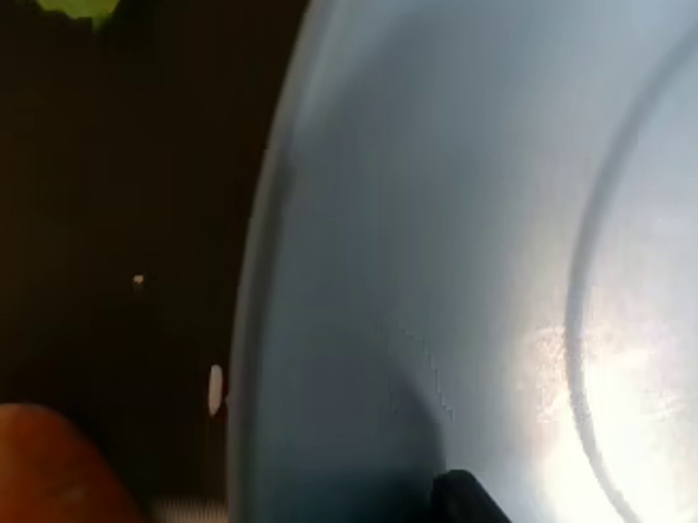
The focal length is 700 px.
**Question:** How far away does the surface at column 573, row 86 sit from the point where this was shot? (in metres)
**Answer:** 0.087 metres

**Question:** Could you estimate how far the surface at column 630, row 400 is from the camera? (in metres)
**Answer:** 0.099 metres

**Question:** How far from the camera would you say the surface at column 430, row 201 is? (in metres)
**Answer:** 0.085 metres

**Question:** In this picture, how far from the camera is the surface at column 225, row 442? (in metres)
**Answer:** 0.102 metres

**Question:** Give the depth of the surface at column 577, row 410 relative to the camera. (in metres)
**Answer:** 0.098 metres

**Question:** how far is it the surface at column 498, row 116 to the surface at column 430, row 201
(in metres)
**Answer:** 0.014 metres

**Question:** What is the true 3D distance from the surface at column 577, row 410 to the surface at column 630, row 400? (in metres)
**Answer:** 0.008 metres

